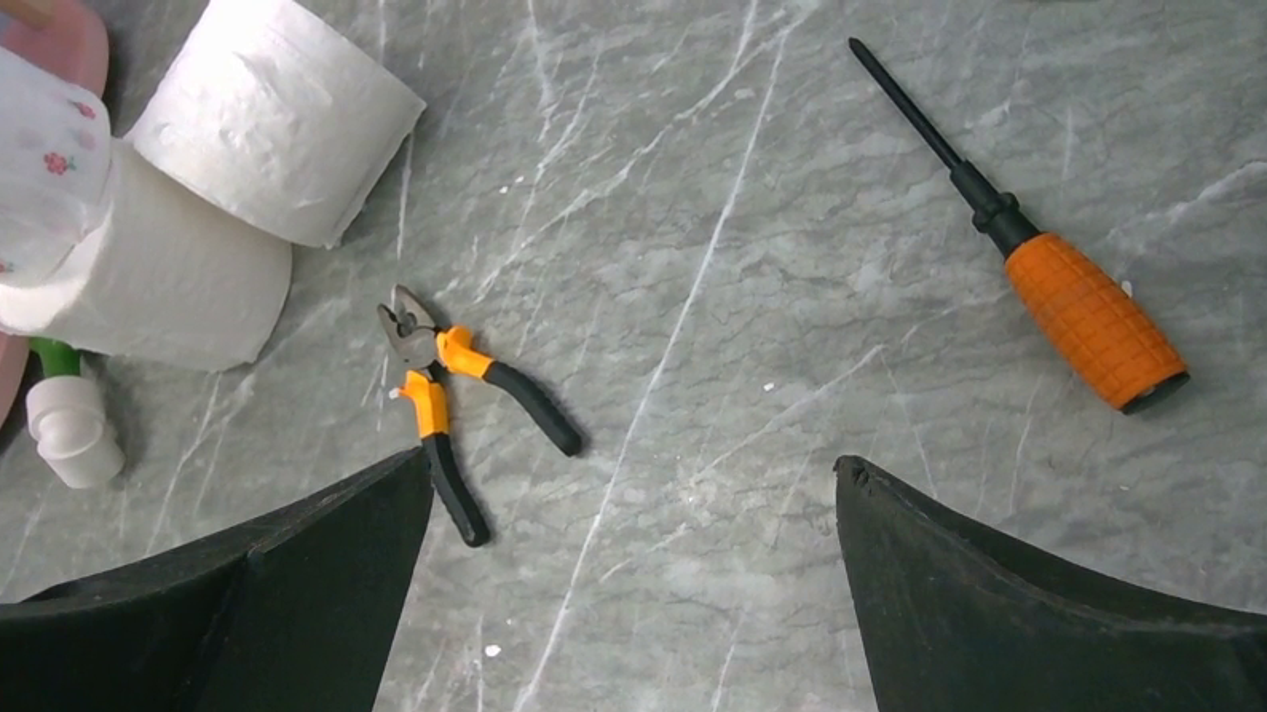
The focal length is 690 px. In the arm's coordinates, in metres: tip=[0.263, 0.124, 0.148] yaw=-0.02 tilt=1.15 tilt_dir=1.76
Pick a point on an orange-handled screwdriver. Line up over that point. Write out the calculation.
Orange-handled screwdriver: pixel (1100, 328)
Where the gripper would land: (793, 502)
Offset right in the picture: about 0.107 m
Offset up in the picture: about 0.050 m
Picture right, in the arm's axes = (cos(yaw), sin(yaw)) = (cos(-0.02), sin(-0.02)) = (1.000, -0.020)
Picture up, in the arm's axes = (-sin(yaw), cos(yaw)) = (0.020, 1.000)
Move = offset right * picture right + offset up * picture up = 0.107 * (1.000, -0.020) + 0.050 * (0.020, 1.000) = (0.108, 0.048) m
New position = tip + move = (0.263, 0.124) + (0.108, 0.048) = (0.371, 0.172) m
Distance to move = sqrt(0.108^2 + 0.048^2) = 0.118 m
Lined up already (within 0.02 m)? 0.118 >= 0.02, so no
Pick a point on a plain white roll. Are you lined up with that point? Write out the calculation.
Plain white roll: pixel (276, 120)
Where the gripper would land: (793, 502)
Offset right in the picture: about -0.217 m
Offset up in the picture: about 0.180 m
Picture right, in the arm's axes = (cos(yaw), sin(yaw)) = (cos(-0.02), sin(-0.02)) = (1.000, -0.020)
Picture up, in the arm's axes = (-sin(yaw), cos(yaw)) = (0.020, 1.000)
Move = offset right * picture right + offset up * picture up = -0.217 * (1.000, -0.020) + 0.180 * (0.020, 1.000) = (-0.213, 0.184) m
New position = tip + move = (0.263, 0.124) + (-0.213, 0.184) = (0.050, 0.308) m
Distance to move = sqrt((-0.213)^2 + 0.184^2) = 0.281 m
Lined up (within 0.02 m)? 0.281 >= 0.02, so no
